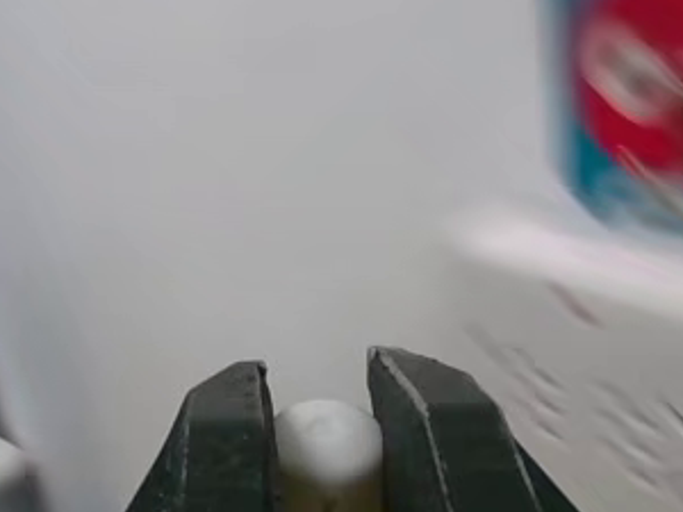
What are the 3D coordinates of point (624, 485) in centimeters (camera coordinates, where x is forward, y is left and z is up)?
(19.4, -6.0, -5.0)

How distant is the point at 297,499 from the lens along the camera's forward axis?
0.09 metres

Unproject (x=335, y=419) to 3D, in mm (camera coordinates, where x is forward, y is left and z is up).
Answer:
(91, 1, -17)

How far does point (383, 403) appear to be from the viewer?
94mm

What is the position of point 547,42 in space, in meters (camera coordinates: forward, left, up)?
(0.200, -0.044, 0.046)

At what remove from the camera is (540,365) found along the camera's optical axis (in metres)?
0.21

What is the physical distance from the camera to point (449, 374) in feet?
0.30

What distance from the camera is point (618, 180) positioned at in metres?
0.19

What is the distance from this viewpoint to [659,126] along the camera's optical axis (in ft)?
0.59

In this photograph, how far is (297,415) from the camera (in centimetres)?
9.1

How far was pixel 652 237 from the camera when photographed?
0.18 m

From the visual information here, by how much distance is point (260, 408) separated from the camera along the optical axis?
0.08 m
